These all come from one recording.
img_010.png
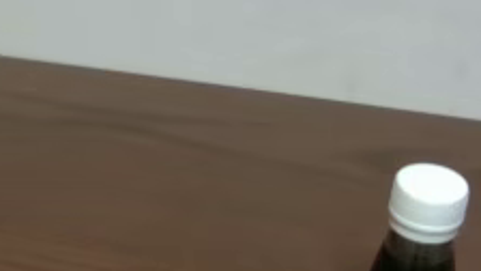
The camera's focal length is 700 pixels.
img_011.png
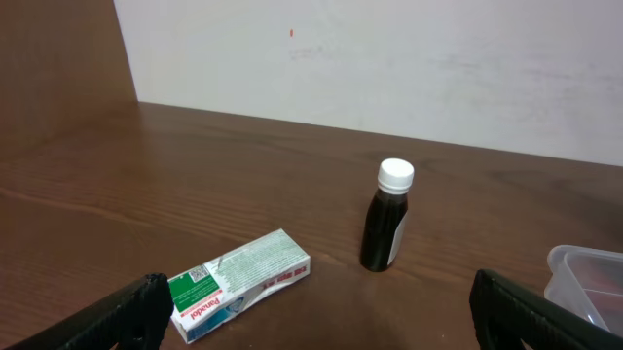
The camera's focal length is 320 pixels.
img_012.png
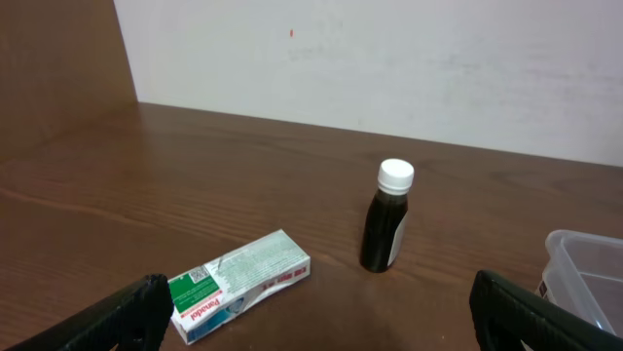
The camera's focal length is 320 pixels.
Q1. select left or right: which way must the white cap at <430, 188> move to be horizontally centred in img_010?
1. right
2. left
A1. 2

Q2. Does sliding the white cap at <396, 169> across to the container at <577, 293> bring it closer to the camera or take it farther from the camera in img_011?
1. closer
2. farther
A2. 1

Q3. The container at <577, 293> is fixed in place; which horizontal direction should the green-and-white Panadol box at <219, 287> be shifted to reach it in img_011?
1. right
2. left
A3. 1

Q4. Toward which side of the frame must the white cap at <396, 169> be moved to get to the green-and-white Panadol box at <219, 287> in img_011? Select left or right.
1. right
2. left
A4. 2

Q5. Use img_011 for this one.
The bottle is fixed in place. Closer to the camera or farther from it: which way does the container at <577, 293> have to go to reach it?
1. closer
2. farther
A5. 2

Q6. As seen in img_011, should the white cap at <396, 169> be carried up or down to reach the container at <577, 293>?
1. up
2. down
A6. 2

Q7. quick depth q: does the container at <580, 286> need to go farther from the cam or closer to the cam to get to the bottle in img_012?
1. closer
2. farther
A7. 2

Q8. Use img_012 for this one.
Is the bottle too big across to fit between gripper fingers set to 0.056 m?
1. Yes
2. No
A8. 2

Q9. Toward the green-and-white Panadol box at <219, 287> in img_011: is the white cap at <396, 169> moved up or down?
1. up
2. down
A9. 2

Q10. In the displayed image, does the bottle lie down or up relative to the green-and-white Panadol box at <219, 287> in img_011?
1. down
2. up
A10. 2

